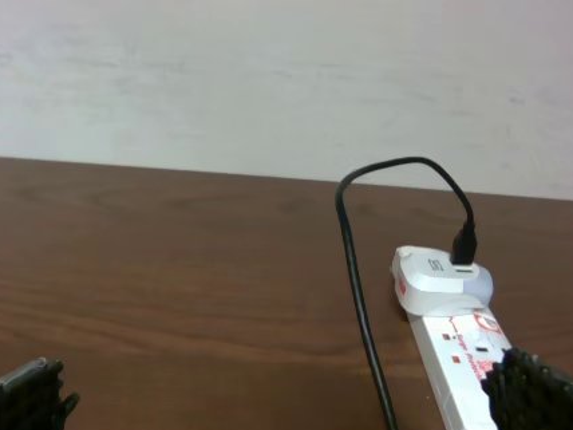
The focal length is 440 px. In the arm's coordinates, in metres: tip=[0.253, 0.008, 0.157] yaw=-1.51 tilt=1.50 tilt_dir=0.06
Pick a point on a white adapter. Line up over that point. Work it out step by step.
White adapter: pixel (445, 292)
Spot straight below the gripper: below the picture
Offset right in the picture ≈ 0.138 m
Offset up in the picture ≈ 0.202 m
Picture right, in the arm's axes = (cos(yaw), sin(yaw)) = (cos(-1.51), sin(-1.51)) = (0.061, -0.998)
Picture up, in the arm's axes = (-sin(yaw), cos(yaw)) = (0.998, 0.061)
Move = offset right × picture right + offset up × picture up = 0.138 × (0.061, -0.998) + 0.202 × (0.998, 0.061) = (0.210, -0.125) m
New position = tip + move = (0.253, 0.008) + (0.210, -0.125) = (0.463, -0.117) m
Length of the move = √(0.210² + (-0.125)²) = 0.244 m
Already lined up (within 0.02 m)? 0.244 ≥ 0.02, so no
